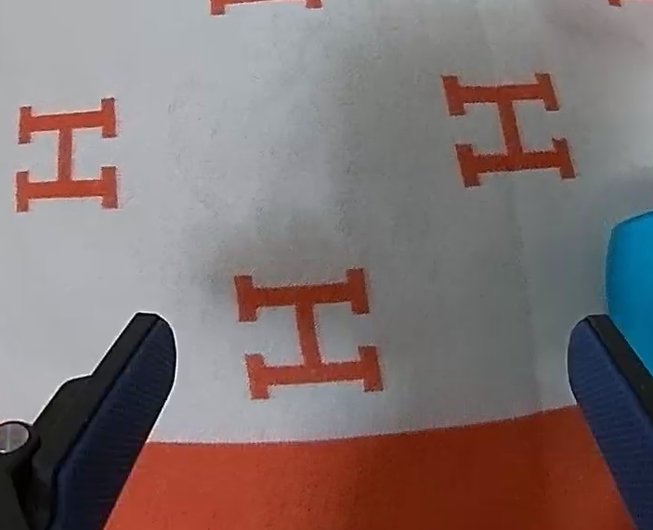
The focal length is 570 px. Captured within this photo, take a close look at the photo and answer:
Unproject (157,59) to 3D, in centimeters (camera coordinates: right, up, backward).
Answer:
(-7.0, 8.1, -21.5)

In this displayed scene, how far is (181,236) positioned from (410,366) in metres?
0.096

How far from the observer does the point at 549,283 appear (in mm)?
205

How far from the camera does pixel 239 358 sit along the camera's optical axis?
0.667 feet

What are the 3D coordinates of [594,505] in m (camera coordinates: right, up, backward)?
(0.103, -0.100, -0.196)

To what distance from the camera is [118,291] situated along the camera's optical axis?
0.675ft

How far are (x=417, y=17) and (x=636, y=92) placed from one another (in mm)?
102

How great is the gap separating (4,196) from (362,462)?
17.5cm

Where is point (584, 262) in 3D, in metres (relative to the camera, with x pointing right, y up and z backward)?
(0.099, -0.001, -0.206)

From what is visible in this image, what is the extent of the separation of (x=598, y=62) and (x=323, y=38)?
0.119m

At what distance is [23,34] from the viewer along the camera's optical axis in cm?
21.7

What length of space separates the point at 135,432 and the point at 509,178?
0.540ft

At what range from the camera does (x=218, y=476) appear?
0.199 m

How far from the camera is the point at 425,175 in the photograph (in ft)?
0.687

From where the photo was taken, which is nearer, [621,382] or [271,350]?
[621,382]

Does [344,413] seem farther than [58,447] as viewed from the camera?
Yes

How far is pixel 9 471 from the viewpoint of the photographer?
2.86 inches

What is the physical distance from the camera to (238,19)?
0.711 feet

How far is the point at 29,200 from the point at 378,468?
16.9 cm

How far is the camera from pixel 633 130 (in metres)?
0.211
